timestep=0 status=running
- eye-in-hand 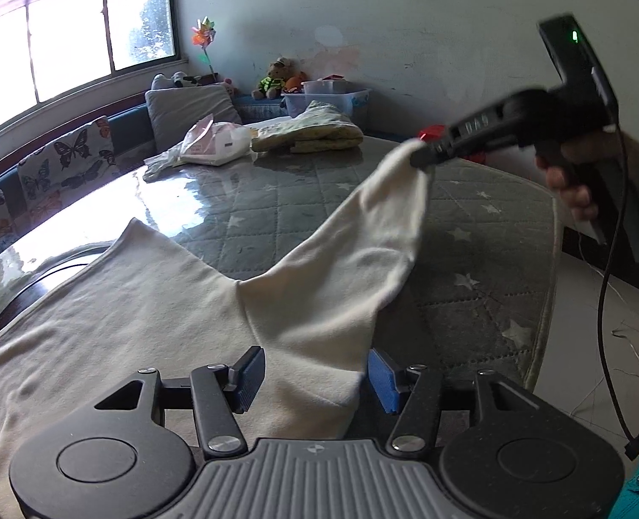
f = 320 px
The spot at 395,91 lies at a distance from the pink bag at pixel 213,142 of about 1.4 metres.
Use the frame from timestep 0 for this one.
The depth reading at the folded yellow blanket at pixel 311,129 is 0.5 metres.
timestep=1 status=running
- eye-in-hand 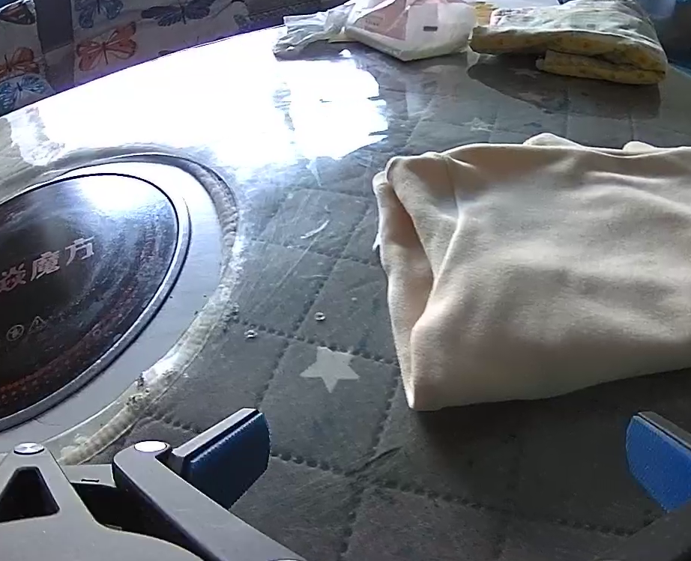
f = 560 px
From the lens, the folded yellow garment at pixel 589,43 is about 0.4 metres away.
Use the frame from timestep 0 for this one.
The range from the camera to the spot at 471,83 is 1.2 metres.
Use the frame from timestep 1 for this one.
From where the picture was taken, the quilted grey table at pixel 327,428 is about 0.2 metres away.
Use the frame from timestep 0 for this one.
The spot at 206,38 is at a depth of 1.8 metres.
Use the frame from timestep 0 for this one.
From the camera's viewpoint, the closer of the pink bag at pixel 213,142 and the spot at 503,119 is the spot at 503,119.
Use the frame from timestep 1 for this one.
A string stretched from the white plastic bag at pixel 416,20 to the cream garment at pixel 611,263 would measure 0.3 metres.
